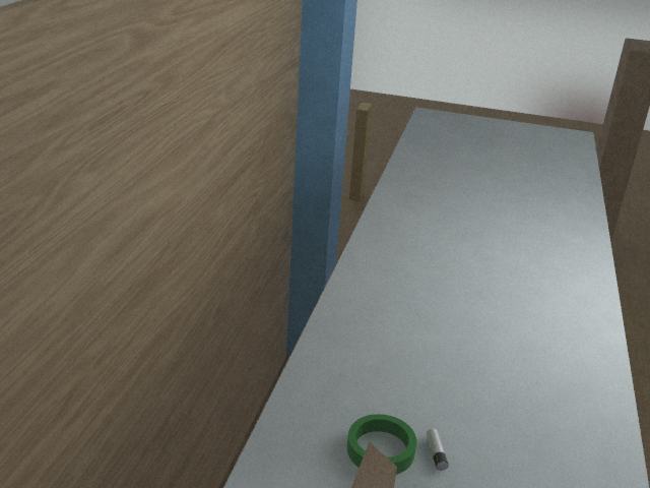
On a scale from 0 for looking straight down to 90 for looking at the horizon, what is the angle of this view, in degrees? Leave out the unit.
61
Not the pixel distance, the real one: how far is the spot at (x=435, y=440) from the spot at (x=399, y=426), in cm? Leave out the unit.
5.5
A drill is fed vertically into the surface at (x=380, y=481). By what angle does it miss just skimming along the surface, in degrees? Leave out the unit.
19
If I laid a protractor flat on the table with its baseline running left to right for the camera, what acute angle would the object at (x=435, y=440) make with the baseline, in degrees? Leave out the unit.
84
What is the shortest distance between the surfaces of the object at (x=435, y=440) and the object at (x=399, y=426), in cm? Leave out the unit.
2.1
